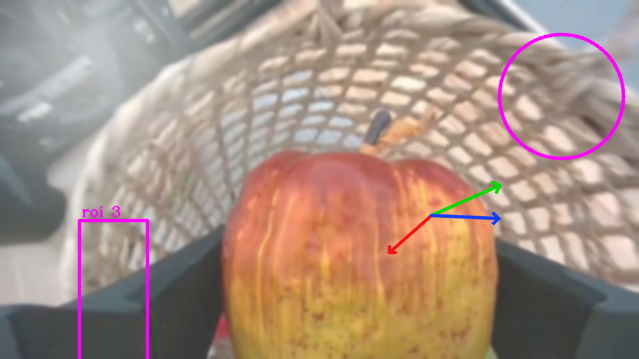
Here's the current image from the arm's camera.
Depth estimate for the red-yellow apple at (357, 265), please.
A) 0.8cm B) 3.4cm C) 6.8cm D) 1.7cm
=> C
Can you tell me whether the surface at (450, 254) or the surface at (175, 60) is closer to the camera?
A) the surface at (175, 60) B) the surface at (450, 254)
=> B
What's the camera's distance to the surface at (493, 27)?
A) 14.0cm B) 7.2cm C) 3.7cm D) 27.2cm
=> A
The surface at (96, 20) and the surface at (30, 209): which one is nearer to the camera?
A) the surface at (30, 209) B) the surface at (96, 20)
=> B
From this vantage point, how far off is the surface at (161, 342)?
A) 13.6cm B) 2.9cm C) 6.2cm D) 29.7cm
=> C
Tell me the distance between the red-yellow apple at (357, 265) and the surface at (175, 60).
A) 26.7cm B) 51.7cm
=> A
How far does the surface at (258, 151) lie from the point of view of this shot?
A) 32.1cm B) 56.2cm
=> A
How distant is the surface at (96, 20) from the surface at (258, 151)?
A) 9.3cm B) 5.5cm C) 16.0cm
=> C
